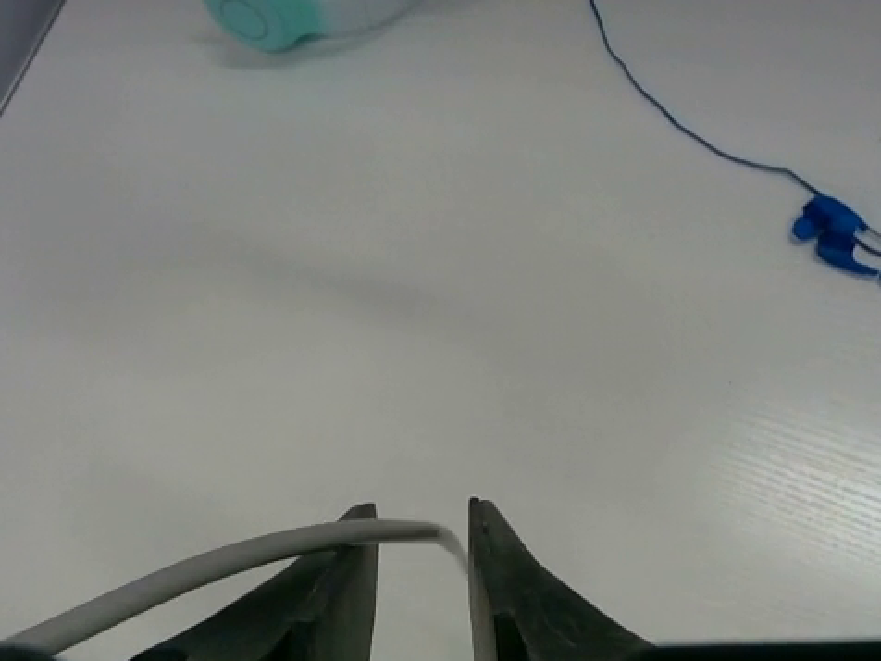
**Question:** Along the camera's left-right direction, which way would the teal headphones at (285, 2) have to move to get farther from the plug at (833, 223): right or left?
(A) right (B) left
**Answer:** B

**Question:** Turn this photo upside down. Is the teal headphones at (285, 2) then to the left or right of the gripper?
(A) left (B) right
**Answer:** B

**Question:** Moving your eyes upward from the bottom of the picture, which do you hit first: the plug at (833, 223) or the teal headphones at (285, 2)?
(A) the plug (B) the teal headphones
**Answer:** A

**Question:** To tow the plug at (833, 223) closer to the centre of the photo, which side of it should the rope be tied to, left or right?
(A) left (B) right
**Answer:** A

